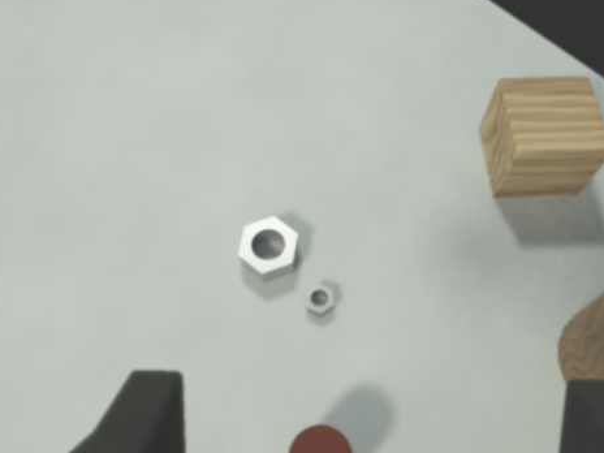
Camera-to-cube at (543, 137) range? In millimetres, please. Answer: about 263 mm
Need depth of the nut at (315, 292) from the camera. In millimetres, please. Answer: about 275 mm
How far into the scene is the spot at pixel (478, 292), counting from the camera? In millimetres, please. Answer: about 278 mm
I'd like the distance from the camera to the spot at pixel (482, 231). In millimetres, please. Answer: about 292 mm
